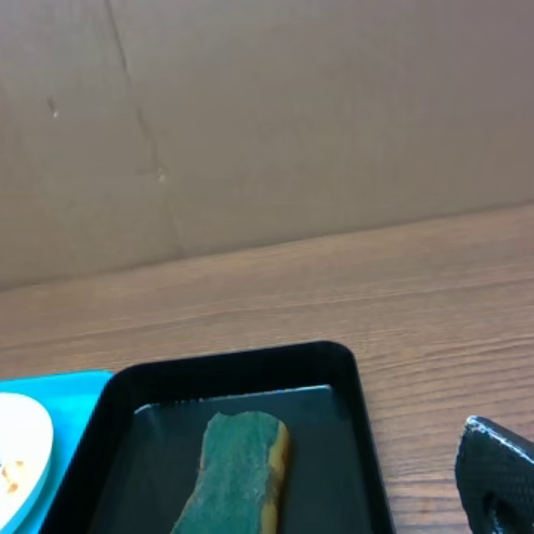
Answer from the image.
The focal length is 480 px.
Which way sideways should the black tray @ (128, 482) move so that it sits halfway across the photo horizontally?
right
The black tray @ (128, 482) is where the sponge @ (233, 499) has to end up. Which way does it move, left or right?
left
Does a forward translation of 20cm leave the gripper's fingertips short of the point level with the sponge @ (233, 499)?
no
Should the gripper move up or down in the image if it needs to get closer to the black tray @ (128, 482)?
down
